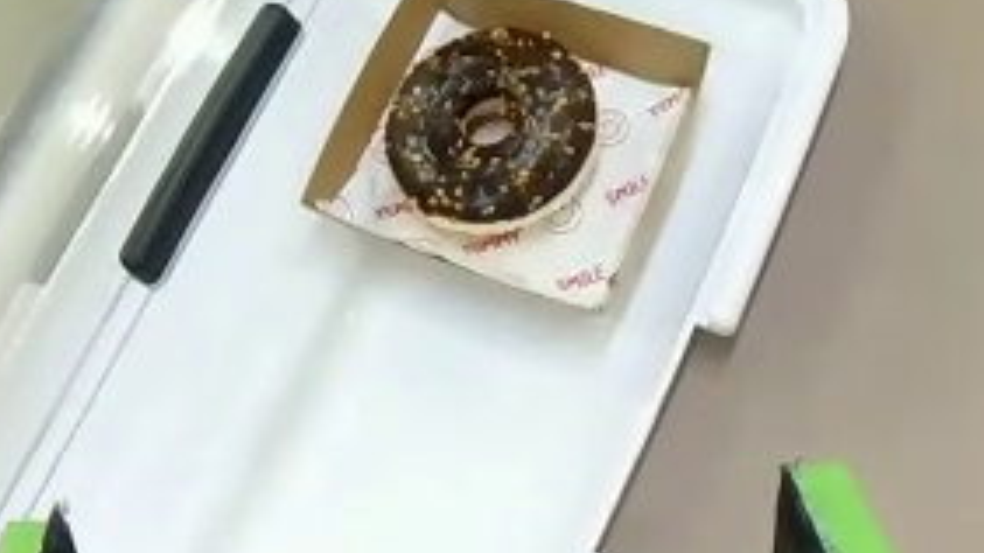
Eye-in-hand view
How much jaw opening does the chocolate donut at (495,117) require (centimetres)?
9.1 centimetres.
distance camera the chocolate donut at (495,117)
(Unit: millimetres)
543 millimetres.
